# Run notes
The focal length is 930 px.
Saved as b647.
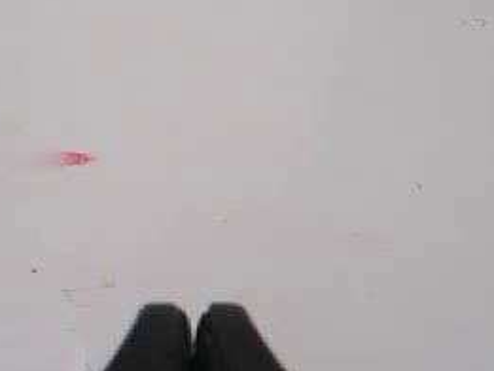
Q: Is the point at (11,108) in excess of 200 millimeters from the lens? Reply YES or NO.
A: YES.
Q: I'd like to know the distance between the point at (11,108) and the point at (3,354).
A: Approximately 226 millimeters.
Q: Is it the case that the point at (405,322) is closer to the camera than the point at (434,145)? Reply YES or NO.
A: YES.
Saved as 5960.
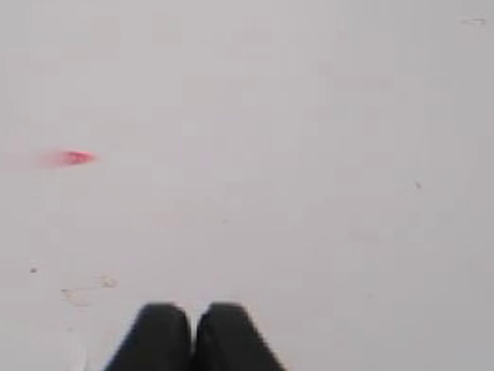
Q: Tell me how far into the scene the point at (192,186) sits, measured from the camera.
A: Approximately 448 millimeters.
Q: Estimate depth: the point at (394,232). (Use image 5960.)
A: Approximately 413 millimeters.
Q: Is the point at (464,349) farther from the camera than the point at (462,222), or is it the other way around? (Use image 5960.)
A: The point at (462,222).
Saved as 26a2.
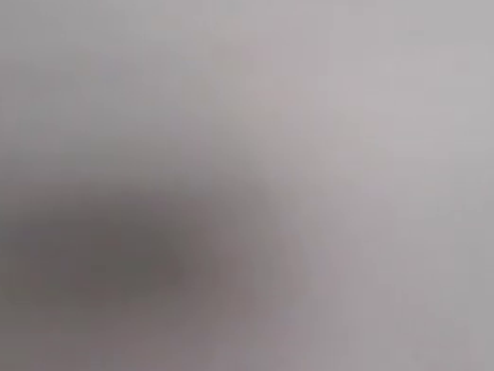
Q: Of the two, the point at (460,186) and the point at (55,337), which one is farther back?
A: The point at (460,186).
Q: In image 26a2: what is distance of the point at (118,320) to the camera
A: Approximately 168 millimeters.
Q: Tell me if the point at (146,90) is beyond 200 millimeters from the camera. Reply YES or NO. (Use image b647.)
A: YES.
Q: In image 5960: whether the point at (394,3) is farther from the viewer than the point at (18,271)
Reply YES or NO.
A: YES.
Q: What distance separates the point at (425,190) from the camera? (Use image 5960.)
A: Approximately 437 millimeters.
